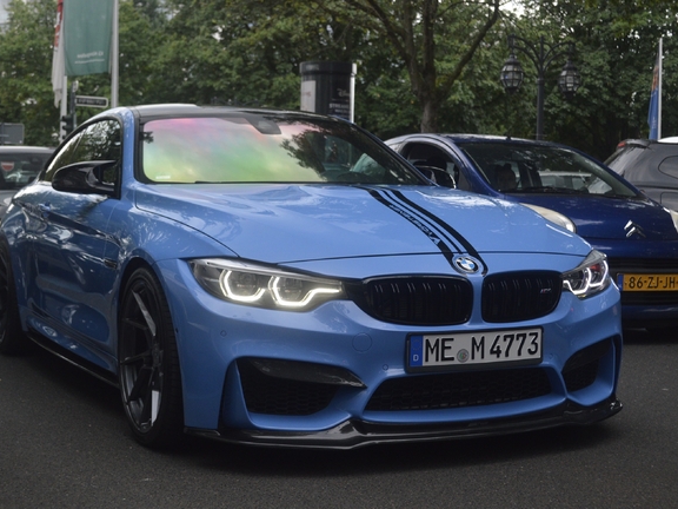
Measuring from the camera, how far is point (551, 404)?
4713mm

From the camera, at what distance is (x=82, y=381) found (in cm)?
663

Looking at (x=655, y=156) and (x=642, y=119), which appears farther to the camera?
(x=642, y=119)

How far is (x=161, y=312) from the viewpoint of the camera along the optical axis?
15.2 feet

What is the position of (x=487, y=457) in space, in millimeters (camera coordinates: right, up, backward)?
(563, -768, -4740)

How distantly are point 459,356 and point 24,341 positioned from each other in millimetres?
3675

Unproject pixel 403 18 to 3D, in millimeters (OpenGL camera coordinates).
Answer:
(1154, 4247, -22550)

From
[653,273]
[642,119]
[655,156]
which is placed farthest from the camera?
[642,119]

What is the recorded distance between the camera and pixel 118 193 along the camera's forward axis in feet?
18.4

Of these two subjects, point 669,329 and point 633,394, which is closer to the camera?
point 633,394

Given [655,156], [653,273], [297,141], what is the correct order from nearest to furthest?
[297,141]
[653,273]
[655,156]

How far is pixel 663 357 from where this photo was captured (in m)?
7.85

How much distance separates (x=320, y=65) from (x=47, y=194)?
13408 millimetres

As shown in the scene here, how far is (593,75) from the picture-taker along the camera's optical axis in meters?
47.3

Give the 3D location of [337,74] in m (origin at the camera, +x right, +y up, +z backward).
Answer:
(-0.03, 2.85, -19.86)

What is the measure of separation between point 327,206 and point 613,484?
1570 mm

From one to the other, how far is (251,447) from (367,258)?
96 cm

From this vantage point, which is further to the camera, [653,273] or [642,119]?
[642,119]

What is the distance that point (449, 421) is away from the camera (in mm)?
4528

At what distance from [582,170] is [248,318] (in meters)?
6.03

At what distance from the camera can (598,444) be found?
5007mm

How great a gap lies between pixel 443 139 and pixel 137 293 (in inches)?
211

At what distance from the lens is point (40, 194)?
6.88m
